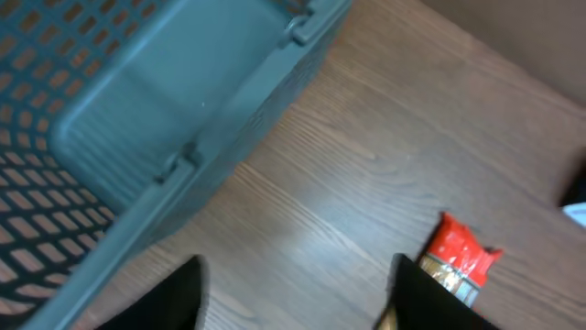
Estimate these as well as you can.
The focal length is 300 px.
[request] left/right distance from the fingertips to the basket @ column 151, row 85
Give it in centimetres. Return JSON. Positive means left.
[reply] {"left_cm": 20.2}
[request] what depth is the basket at
Give it in centimetres. Return JSON.
[reply] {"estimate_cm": 41.7}
